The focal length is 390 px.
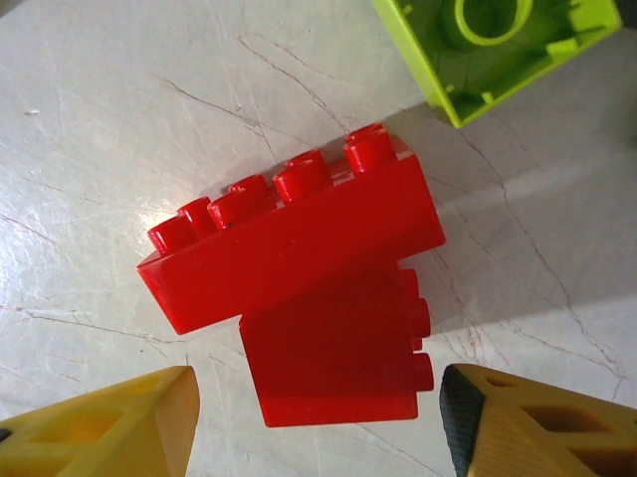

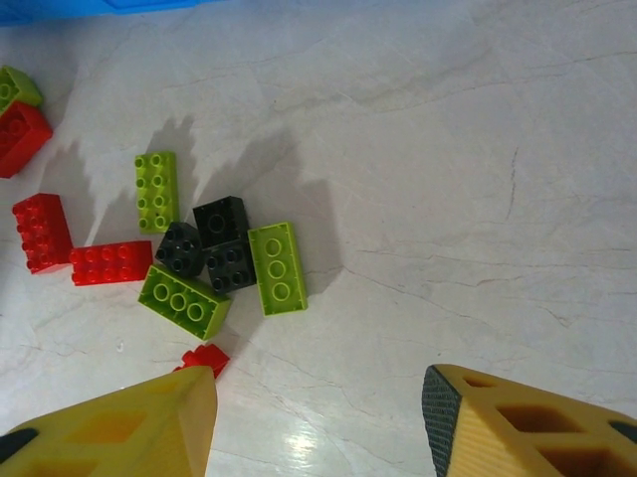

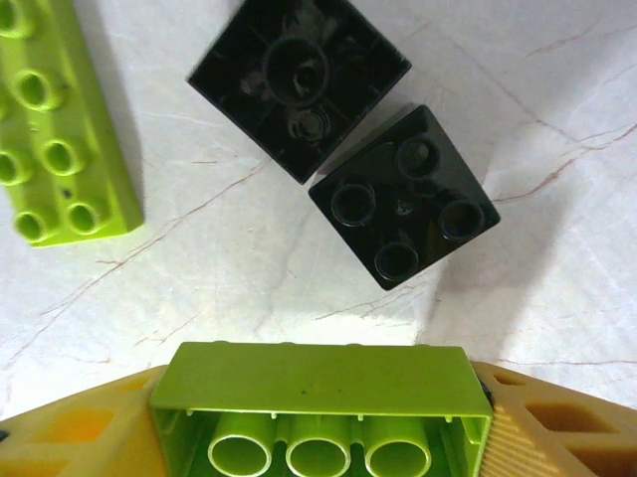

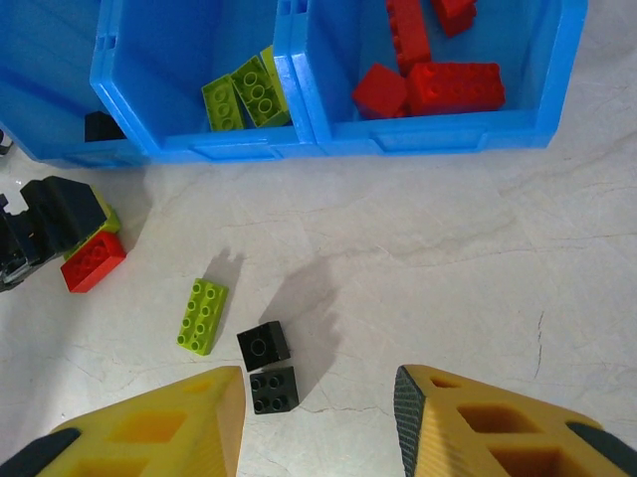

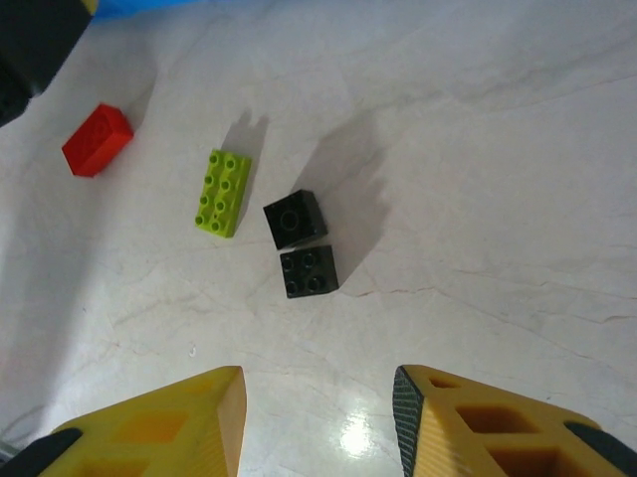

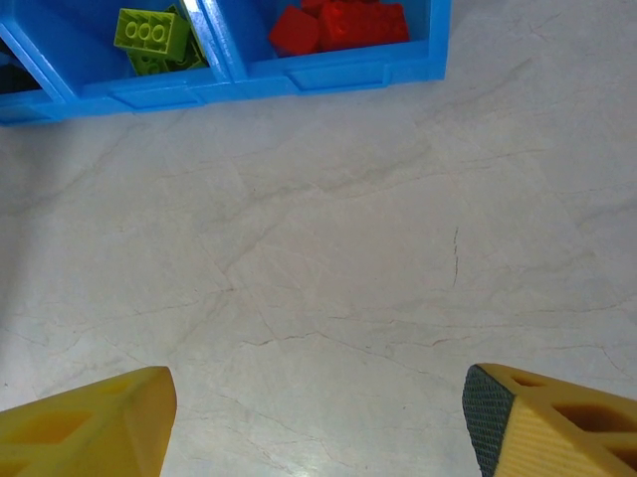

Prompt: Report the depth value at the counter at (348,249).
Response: 0.316 meters

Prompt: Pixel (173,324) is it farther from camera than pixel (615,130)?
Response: yep

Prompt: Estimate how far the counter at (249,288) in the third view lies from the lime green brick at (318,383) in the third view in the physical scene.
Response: 0.049 meters

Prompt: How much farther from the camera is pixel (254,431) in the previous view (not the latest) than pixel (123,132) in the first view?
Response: 0.199 meters

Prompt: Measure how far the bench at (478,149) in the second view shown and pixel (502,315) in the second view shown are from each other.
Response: 0.109 meters

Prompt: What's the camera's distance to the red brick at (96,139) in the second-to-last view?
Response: 0.337 meters

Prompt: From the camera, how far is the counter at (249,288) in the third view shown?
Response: 0.120 meters

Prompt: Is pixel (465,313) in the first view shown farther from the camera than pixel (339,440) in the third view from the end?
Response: nope

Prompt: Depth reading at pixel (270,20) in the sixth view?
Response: 0.322 meters

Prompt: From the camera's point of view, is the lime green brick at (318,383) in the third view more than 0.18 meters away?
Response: nope

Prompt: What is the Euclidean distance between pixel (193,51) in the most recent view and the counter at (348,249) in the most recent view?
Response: 0.217 meters

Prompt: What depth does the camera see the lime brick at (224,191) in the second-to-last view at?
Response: 0.291 meters

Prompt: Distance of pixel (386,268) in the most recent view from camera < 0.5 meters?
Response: yep

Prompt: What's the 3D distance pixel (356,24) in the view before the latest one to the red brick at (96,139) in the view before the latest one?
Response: 0.238 meters

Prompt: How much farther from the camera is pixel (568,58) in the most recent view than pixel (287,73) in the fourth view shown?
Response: 0.044 meters

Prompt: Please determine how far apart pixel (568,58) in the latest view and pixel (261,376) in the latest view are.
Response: 0.343 meters

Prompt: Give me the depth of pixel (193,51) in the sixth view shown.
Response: 0.335 meters

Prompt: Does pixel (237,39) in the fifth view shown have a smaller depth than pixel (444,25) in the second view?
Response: nope

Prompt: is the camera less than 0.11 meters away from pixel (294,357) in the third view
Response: yep

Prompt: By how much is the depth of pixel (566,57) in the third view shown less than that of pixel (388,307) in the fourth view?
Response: 0.213 meters

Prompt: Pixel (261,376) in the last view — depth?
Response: 0.328 meters

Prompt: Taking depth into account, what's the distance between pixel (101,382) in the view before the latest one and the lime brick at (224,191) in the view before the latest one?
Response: 0.238 meters

